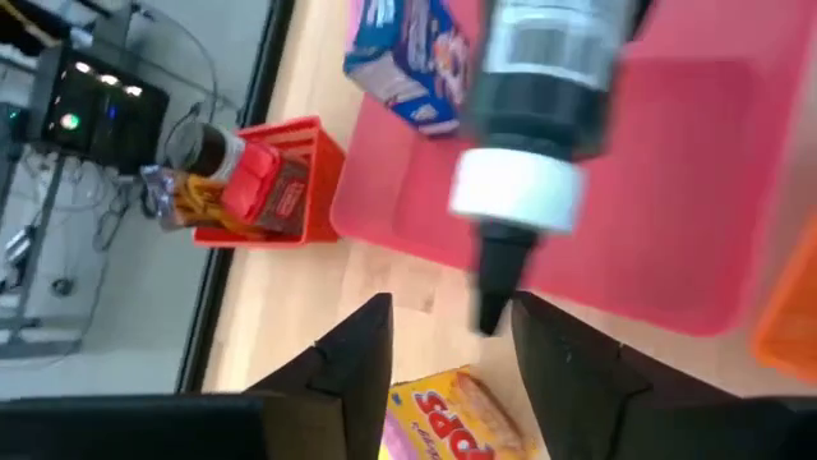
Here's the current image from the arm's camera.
the blue carton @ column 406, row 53 approach depth from fingertips: 17.5 cm
the blue carton horizontal side vs hand: left
in-hand camera vertical offset from the tool axis to the blue carton: 7.3 cm up
